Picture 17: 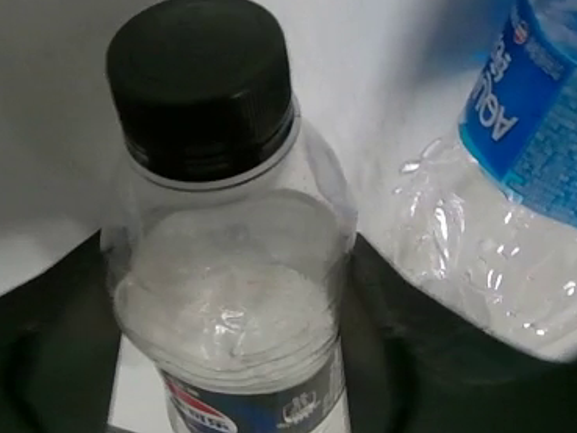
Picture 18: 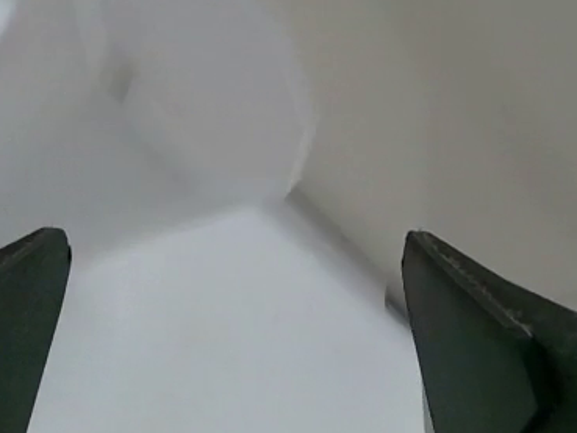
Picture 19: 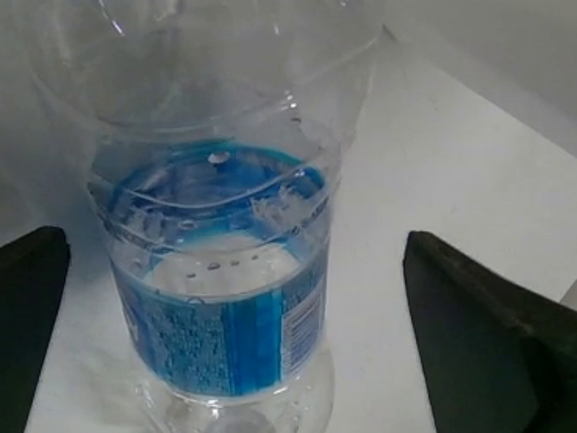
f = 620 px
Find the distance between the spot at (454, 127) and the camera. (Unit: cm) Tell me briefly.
Roughly 30.7 centimeters from the viewpoint.
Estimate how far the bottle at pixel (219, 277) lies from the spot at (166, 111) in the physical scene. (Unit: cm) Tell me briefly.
~5.0 centimeters
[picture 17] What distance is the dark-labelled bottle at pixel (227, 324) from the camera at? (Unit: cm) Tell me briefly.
Maybe 11.4 centimeters.
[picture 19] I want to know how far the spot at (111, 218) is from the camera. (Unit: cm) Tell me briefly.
It's roughly 14.2 centimeters from the lens.
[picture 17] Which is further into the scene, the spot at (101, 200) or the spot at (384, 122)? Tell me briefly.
The spot at (384, 122), by depth.
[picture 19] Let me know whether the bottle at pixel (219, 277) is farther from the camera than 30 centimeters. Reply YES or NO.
NO
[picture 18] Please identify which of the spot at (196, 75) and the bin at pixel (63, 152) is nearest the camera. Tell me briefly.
I'd say the bin at pixel (63, 152).
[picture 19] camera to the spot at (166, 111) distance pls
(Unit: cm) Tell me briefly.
It's roughly 16.0 centimeters from the lens.
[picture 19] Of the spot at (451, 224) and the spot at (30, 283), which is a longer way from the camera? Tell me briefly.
The spot at (451, 224) lies farther out.
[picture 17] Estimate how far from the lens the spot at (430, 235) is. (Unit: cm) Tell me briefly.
24.4 centimeters from the camera.
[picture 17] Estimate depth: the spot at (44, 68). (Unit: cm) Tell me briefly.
11.6 centimeters.
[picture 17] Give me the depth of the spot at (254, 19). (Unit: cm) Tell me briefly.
Somewhere near 9.8 centimeters.
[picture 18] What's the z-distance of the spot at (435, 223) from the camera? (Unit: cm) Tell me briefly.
Estimated at 98.2 centimeters.
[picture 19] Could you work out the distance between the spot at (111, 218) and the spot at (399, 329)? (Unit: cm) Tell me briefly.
roughly 30.7 centimeters
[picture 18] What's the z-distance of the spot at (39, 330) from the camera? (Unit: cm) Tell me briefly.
Approximately 13.1 centimeters.
